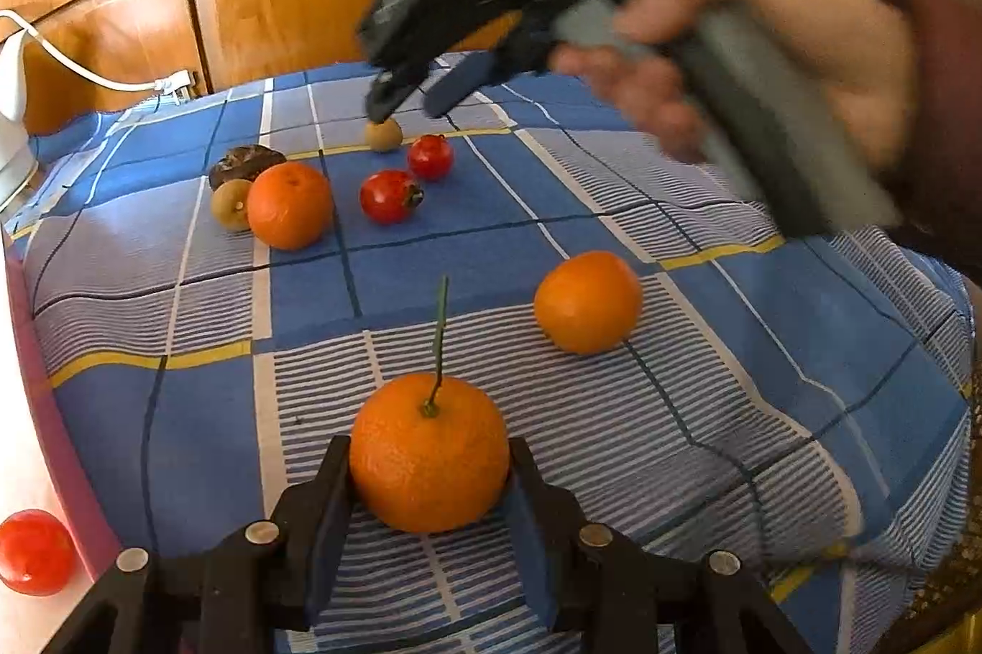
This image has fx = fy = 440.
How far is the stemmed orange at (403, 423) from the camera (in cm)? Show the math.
Physical size ≈ 3.4 cm
Endpoints: (350, 445), (482, 391)
Size in pixels = sqrt((482 - 350)^2 + (445 - 391)^2) = 143 px
Distance from the camera = focal length * physical size / size in pixels = 440 * 3.4 / 143 = 10.5 cm
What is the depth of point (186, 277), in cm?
17.9
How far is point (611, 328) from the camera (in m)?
0.138
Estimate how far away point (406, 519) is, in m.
0.096
